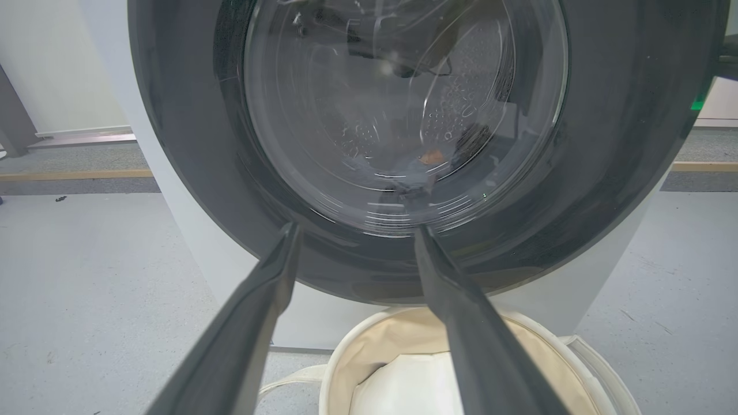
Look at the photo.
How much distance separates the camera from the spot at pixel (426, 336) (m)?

0.439m

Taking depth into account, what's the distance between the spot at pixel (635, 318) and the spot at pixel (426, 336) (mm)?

519mm

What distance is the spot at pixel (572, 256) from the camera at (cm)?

30.7cm

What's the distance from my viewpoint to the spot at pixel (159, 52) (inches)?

9.7in

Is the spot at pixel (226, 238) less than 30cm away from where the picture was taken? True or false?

False

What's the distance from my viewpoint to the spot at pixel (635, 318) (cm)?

59.5cm

